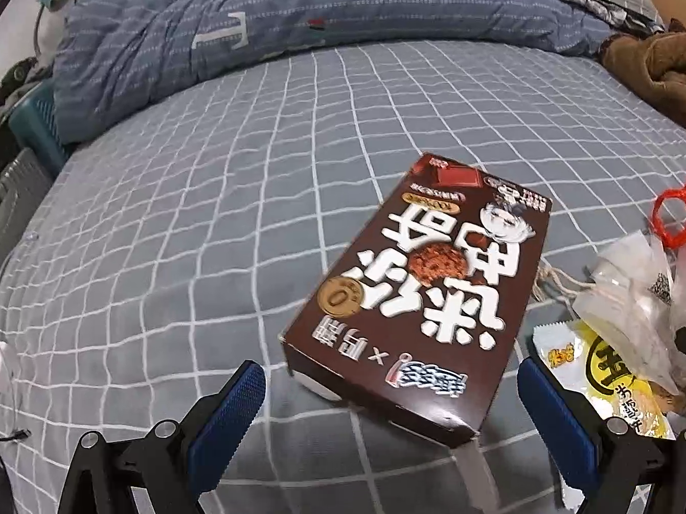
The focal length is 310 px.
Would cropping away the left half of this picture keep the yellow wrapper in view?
yes
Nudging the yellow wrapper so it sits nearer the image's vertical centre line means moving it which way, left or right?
left
